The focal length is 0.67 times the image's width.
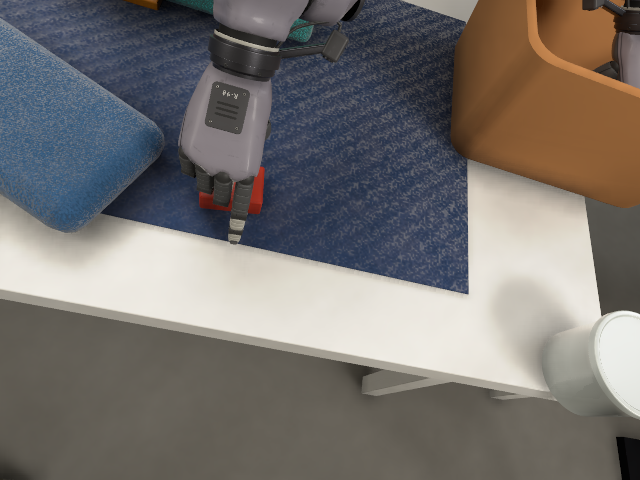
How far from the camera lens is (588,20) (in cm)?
66.1

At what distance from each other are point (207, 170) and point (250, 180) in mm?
40

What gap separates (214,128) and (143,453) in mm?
916

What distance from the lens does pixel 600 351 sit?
458 mm

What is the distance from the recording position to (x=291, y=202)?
1.758 feet

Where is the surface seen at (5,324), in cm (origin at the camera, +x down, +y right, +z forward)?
(20.4, -75.8, 104.8)

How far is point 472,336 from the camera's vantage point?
52.8cm

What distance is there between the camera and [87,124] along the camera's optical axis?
457 millimetres

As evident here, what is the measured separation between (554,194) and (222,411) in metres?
0.889

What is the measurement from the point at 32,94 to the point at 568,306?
0.687 m

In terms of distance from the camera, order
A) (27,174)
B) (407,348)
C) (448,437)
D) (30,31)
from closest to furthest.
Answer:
(27,174) → (407,348) → (30,31) → (448,437)

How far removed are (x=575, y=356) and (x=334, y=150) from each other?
1.236ft

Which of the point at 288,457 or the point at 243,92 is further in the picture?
the point at 288,457

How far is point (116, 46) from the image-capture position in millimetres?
564

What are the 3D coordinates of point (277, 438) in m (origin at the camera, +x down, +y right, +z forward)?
(0.499, -0.107, 1.093)

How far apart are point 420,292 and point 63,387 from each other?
0.923m

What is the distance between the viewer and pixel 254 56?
0.372m

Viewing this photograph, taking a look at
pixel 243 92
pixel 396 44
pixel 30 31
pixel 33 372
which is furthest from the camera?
pixel 33 372

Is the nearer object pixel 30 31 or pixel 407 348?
pixel 407 348

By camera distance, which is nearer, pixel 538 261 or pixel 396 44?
pixel 538 261

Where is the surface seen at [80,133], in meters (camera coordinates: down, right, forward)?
(-0.111, -0.249, 0.451)

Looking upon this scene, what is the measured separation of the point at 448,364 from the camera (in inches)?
19.95

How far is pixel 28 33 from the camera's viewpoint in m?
0.540
